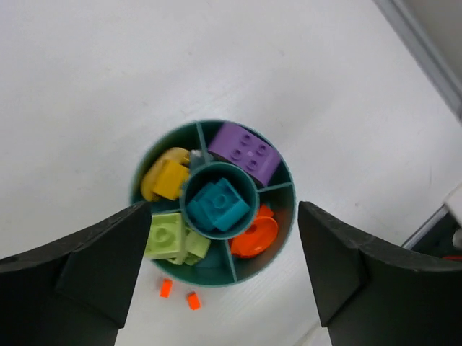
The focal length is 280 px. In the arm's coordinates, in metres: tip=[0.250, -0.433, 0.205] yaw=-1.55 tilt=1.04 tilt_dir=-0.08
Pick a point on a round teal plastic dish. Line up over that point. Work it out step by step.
Round teal plastic dish: at (220, 269)
Spot straight below the gripper: (206, 212)
Gap right in the image: about 0.018 m
Gap up in the image: about -0.056 m
Image right, in the arm's axes = (cos(yaw), sin(yaw)) = (cos(-1.55), sin(-1.55)) = (0.021, -1.000)
Image up, in the arm's axes = (-sin(yaw), cos(yaw)) = (1.000, 0.021)
Move = gap right * image right + gap up * image up = 0.018 * (0.021, -1.000) + (-0.056) * (1.000, 0.021) = (-0.056, -0.019) m
Goal = tip + move = (0.250, -0.433) + (-0.056, -0.019) = (0.194, -0.452) m
Distance to move = sqrt((-0.056)^2 + (-0.019)^2) = 0.059 m
Lined up before moving (within 0.02 m)? 0.059 >= 0.02, so no
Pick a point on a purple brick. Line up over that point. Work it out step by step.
Purple brick: at (233, 143)
Spot straight below the gripper: (206, 212)
Gap right in the image: about 0.021 m
Gap up in the image: about 0.059 m
Image right, in the arm's axes = (cos(yaw), sin(yaw)) = (cos(-1.55), sin(-1.55)) = (0.021, -1.000)
Image up, in the arm's axes = (-sin(yaw), cos(yaw)) = (1.000, 0.021)
Move = gap right * image right + gap up * image up = 0.021 * (0.021, -1.000) + 0.059 * (1.000, 0.021) = (0.059, -0.020) m
Goal = tip + move = (0.250, -0.433) + (0.059, -0.020) = (0.309, -0.453) m
Distance to move = sqrt(0.059^2 + (-0.020)^2) = 0.062 m
Lined up before moving (within 0.02 m)? 0.062 >= 0.02, so no
